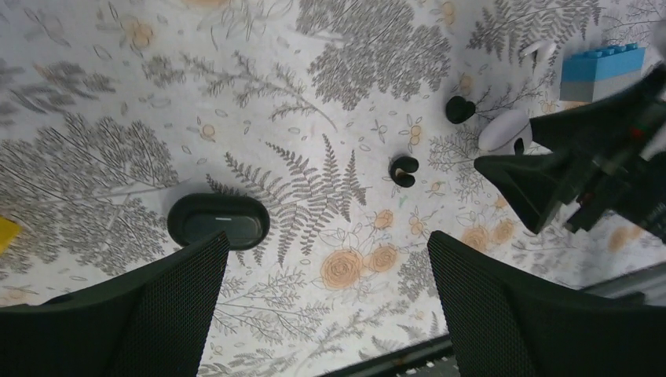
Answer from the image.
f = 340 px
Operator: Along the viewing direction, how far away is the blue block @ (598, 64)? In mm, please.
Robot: The blue block @ (598, 64) sits about 294 millimetres away.
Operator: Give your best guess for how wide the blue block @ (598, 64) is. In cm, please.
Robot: About 2.7 centimetres.
